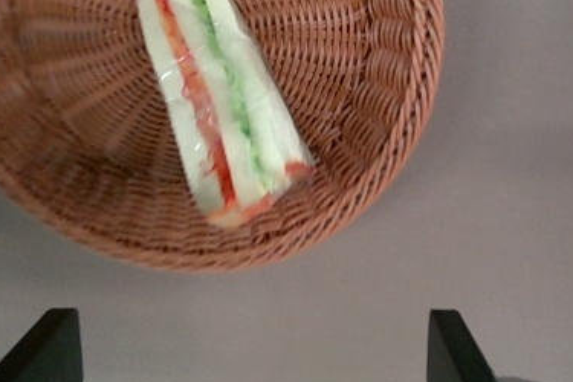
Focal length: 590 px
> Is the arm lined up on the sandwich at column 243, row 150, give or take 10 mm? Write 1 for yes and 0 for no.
0
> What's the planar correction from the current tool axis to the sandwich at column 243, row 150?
left 1.6 cm; up 2.2 cm
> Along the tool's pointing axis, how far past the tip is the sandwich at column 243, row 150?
12.5 cm
